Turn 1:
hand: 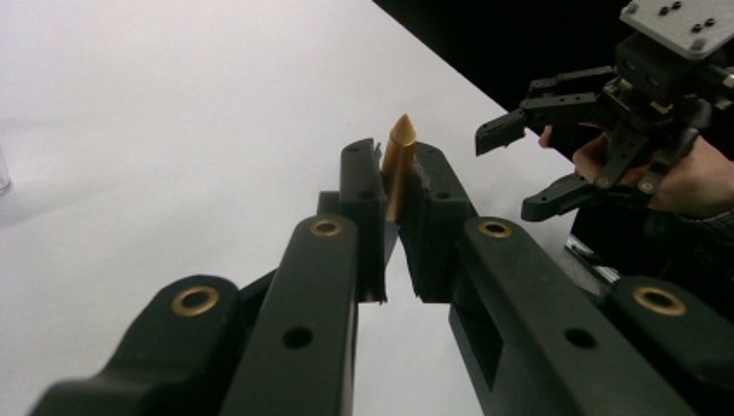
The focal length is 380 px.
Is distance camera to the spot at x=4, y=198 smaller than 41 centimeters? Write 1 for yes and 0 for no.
1

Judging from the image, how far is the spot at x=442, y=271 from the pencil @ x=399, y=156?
3.2 centimeters

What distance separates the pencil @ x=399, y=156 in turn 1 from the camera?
10.1 centimeters

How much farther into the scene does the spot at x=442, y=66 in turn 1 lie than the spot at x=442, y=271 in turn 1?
47.5 centimeters

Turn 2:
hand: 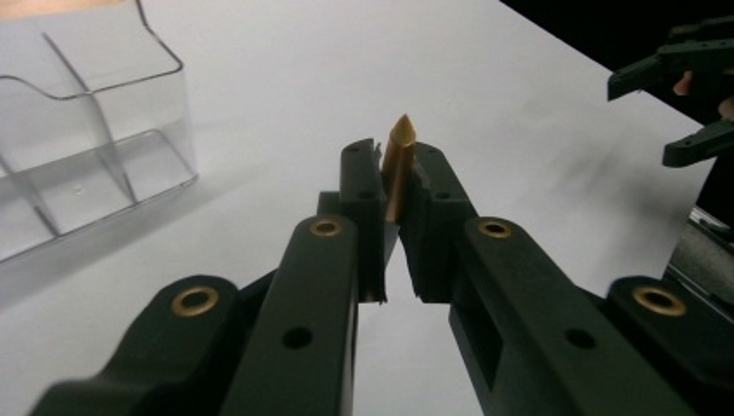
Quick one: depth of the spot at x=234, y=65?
33.6 centimeters

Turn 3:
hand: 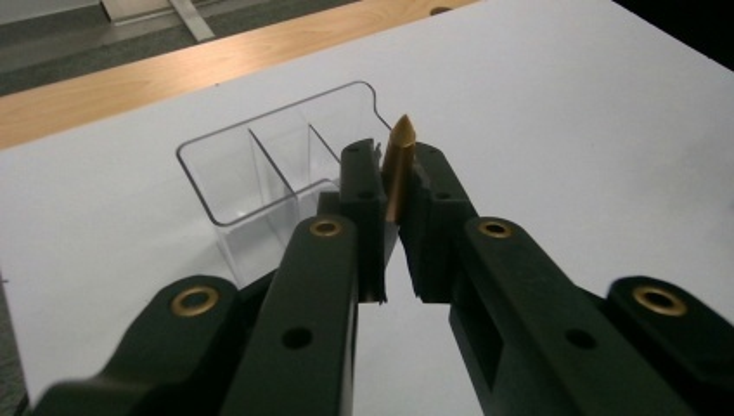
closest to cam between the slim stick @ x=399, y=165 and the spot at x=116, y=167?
The slim stick @ x=399, y=165

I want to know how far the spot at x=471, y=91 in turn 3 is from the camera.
42.0 centimeters

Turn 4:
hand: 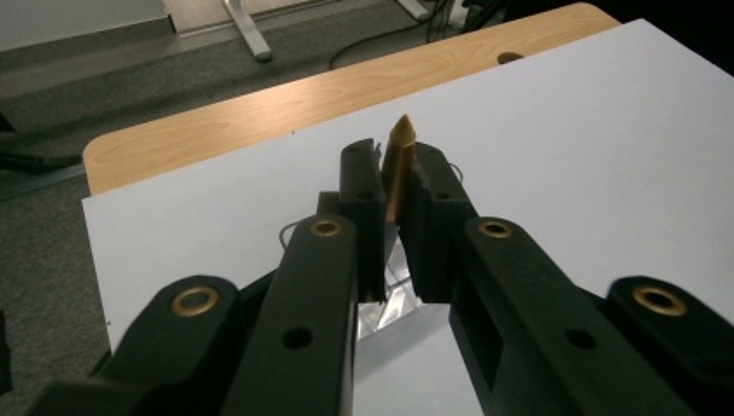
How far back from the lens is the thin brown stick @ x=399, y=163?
10.2 centimeters

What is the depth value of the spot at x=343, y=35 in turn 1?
48.3 centimeters

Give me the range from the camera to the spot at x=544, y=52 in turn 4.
51.9 centimeters

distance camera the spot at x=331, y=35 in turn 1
46.7 centimeters

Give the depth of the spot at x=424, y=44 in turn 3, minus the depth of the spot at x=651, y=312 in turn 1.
39.8 centimeters

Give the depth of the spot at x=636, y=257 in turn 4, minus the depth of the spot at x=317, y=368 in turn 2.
30.1 centimeters

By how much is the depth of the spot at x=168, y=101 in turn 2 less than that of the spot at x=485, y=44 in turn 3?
28.0 centimeters

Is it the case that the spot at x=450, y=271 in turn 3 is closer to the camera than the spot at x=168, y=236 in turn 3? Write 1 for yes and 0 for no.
1

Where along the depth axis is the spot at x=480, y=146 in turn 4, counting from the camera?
41.1 centimeters

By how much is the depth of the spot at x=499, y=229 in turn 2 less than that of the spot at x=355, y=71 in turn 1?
35.4 centimeters

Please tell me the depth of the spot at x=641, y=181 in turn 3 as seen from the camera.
37.1 centimeters

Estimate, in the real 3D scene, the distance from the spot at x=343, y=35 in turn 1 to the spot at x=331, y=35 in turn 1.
2.3 centimeters

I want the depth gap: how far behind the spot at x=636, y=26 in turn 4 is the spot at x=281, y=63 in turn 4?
87.5 centimeters

